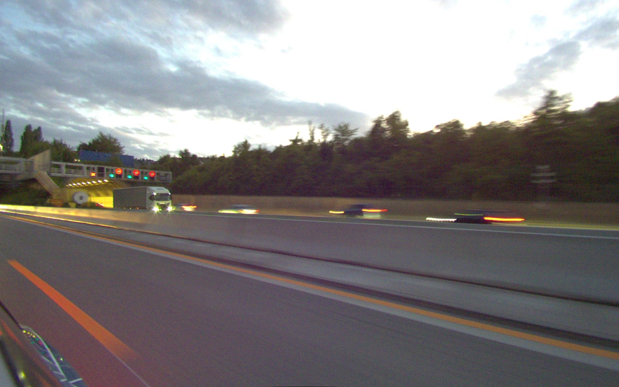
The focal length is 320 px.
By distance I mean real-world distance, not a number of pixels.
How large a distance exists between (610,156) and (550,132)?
259 inches

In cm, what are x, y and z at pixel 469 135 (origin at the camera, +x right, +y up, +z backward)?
(2246, 748, -4381)

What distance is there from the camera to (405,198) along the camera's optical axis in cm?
3636

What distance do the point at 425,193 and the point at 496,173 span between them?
24.0ft

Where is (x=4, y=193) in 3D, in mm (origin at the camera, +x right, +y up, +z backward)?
(-60244, -297, -64669)

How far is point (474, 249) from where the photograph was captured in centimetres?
517

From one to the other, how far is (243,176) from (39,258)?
57.0m

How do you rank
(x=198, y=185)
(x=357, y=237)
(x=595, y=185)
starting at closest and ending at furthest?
(x=357, y=237), (x=595, y=185), (x=198, y=185)

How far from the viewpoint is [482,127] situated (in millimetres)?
38375

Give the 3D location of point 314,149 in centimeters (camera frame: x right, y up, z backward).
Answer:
(156, 664, -5094)

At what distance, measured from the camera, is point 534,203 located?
88.7 ft

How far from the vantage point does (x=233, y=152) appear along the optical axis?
72272 millimetres

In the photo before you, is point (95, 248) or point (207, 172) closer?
point (95, 248)

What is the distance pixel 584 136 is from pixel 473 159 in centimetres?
928

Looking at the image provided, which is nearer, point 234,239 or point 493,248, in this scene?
point 493,248

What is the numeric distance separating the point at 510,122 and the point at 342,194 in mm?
21746

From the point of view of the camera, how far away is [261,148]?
6955 centimetres

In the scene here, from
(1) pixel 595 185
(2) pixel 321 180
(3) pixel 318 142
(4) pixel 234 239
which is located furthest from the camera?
(3) pixel 318 142

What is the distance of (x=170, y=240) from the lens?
11.0m

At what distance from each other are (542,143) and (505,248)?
39.7 meters

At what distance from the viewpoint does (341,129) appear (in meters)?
60.4

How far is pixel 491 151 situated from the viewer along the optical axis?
3487 centimetres

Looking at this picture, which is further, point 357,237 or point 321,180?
point 321,180
